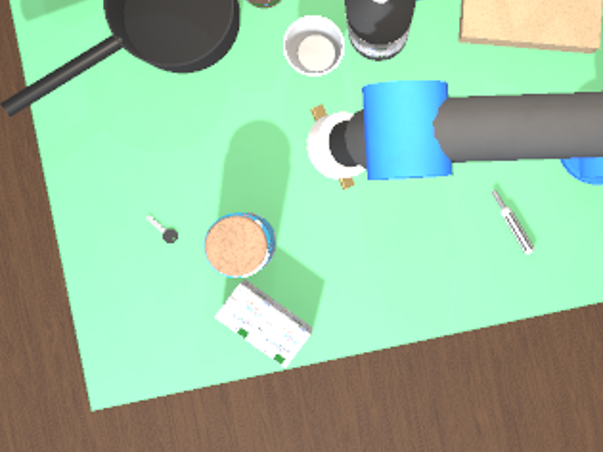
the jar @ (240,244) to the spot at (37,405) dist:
1.07m
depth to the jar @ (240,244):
1.42m
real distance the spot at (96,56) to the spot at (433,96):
0.53m
